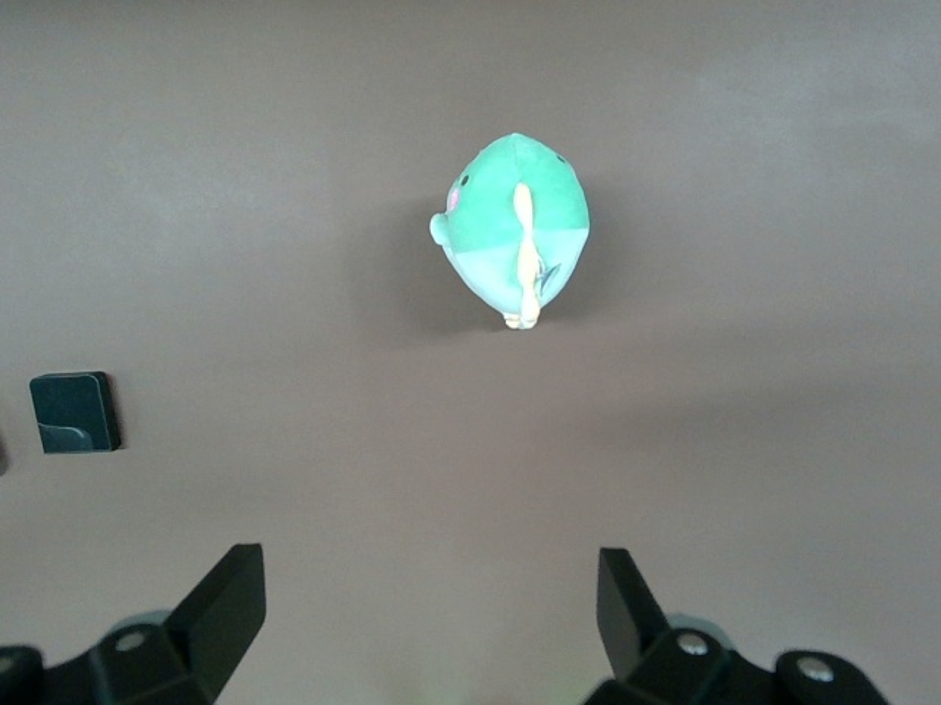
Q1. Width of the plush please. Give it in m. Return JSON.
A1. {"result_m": 0.113}

